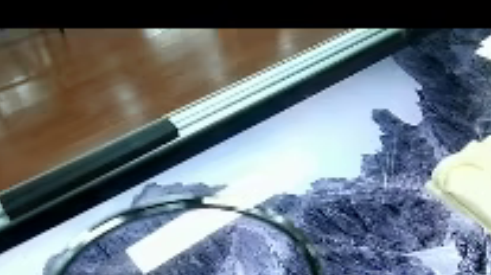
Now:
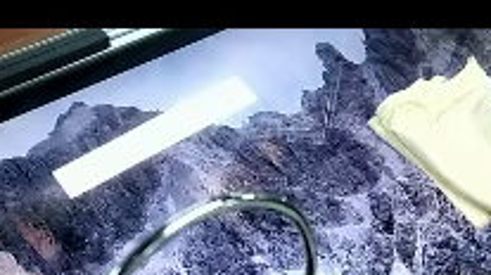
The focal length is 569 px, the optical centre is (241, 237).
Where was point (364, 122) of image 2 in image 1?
[425, 179]
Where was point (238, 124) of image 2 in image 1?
[302, 191]
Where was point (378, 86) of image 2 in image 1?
[437, 144]
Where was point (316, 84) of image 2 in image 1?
[375, 147]
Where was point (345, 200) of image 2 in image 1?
[413, 256]
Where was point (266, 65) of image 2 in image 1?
[325, 134]
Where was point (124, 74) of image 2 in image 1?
[191, 154]
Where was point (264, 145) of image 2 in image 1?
[328, 209]
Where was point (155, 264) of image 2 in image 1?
out of view
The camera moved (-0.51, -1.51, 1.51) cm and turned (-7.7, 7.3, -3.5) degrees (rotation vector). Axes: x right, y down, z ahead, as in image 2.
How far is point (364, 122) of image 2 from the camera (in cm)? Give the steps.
Same point in image 1: (425, 179)
Lens distortion: small
Corrected for the turn = (425, 179) rotated by (7.7, -7.3, 3.5) degrees = (356, 113)
Disparity in y = 113 - 122 = -9 px, too small to triangulate
Depth ≈ 73.3 cm
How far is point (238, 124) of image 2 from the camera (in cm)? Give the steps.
Same point in image 1: (302, 191)
Lens distortion: small
Corrected for the turn = (302, 191) rotated by (7.7, -7.3, 3.5) degrees = (235, 115)
Disparity in y = 115 - 124 = -9 px, too small to triangulate
Depth ≈ 72.8 cm
